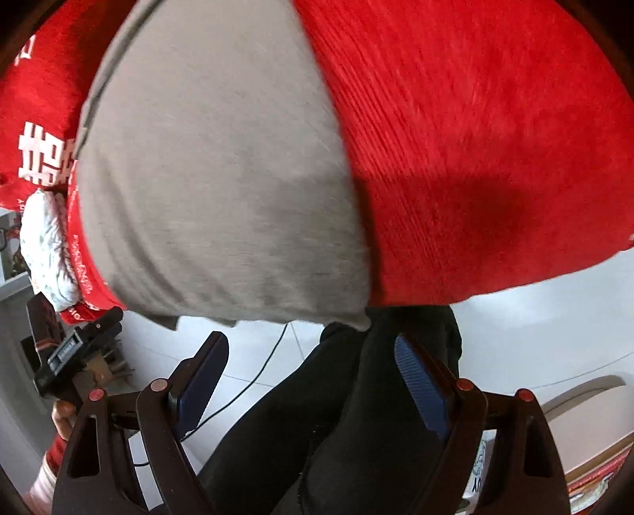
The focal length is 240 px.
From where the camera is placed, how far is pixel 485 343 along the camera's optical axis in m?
0.523

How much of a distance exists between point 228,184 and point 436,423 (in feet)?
0.395

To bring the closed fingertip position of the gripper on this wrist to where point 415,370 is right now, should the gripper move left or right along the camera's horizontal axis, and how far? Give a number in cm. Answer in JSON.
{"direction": "right", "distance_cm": 4.1}

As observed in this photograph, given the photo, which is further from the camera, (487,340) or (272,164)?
(487,340)

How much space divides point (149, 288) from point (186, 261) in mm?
74

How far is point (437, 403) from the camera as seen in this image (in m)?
0.067

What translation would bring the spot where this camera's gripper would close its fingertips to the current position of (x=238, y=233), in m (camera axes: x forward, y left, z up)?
(-0.023, 0.034, 0.053)

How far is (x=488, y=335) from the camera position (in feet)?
1.688

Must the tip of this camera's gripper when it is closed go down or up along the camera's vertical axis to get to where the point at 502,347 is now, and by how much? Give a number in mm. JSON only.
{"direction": "down", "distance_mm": 179}

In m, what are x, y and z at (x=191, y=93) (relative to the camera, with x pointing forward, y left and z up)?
(0.075, 0.051, 0.075)

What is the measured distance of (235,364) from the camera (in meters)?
0.953

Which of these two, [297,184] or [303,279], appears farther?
[303,279]

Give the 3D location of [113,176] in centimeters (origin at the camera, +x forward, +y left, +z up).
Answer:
(13.1, 15.2, 7.1)

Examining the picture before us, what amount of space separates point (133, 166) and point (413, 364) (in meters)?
0.187

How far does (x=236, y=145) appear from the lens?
3.19 inches

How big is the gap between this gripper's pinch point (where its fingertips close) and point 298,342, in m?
0.640

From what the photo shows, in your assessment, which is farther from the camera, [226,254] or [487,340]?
[487,340]

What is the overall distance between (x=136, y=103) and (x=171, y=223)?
8.7cm

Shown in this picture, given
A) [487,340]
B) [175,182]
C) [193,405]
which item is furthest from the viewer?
[487,340]

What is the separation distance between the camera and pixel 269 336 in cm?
79.4

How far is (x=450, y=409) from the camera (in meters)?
0.061

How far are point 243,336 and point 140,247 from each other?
30.44 inches

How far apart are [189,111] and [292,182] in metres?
0.059

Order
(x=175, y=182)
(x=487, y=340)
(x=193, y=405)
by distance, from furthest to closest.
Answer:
(x=487, y=340) > (x=175, y=182) > (x=193, y=405)

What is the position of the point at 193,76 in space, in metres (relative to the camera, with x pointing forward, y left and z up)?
(0.071, 0.051, 0.083)

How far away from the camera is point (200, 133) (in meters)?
0.082

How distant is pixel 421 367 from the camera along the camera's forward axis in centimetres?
8.4
